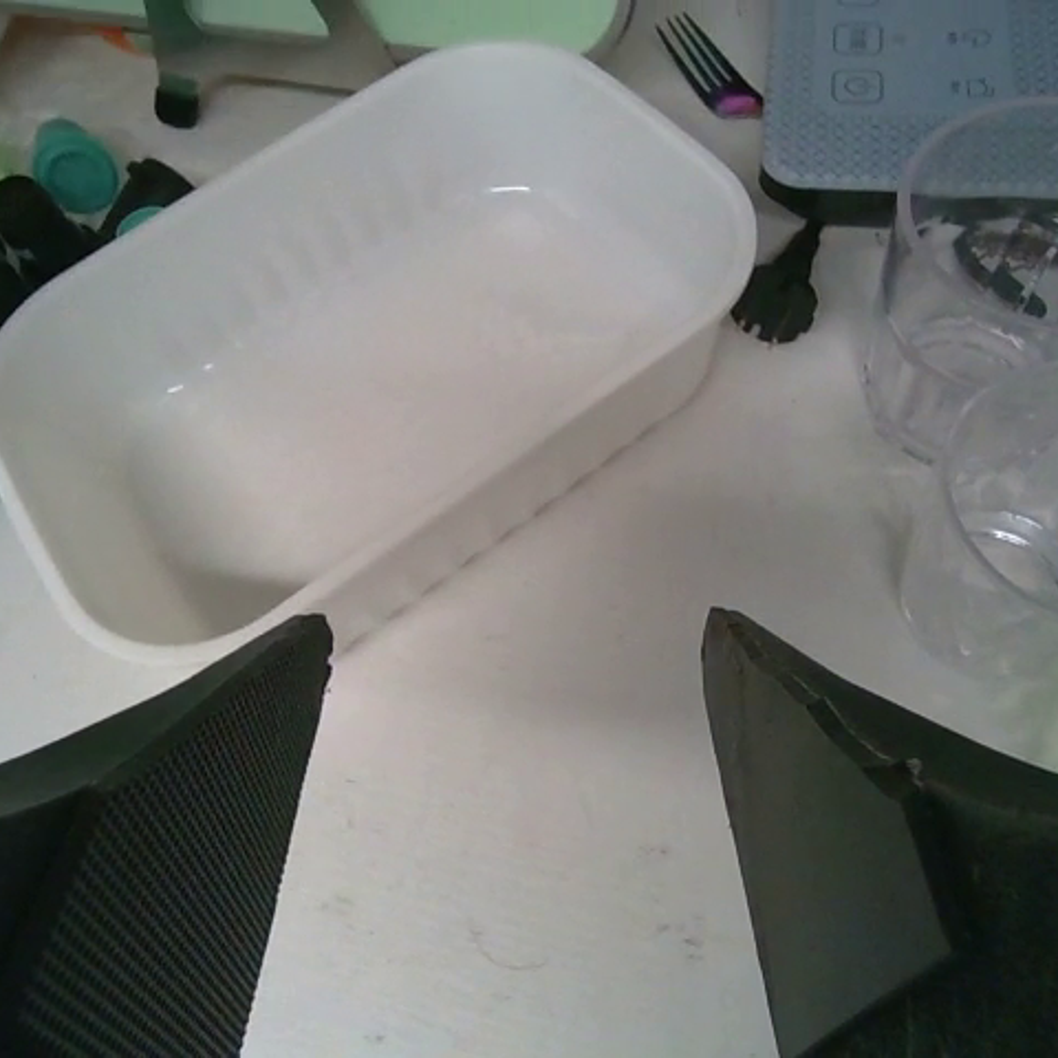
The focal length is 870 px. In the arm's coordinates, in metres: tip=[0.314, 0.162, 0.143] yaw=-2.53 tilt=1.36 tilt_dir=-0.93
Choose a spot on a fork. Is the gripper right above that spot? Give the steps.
Fork: pixel (702, 65)
Going straight down, the gripper lands at: (564, 790)
Error right in the image ~ 0.072 m
Error up in the image ~ 0.312 m
Image right, in the arm's axes = (cos(yaw), sin(yaw)) = (cos(-2.53), sin(-2.53)) = (-0.819, -0.574)
Image up, in the arm's axes = (-sin(yaw), cos(yaw)) = (0.574, -0.819)
Move = error right * image right + error up * image up = 0.072 * (-0.819, -0.574) + 0.312 * (0.574, -0.819) = (0.120, -0.297) m
New position = tip + move = (0.314, 0.162) + (0.120, -0.297) = (0.434, -0.135) m
Distance to move = sqrt(0.120**2 + (-0.297)**2) = 0.320 m
Lined up (within 0.02 m)? 0.320 >= 0.02, so no
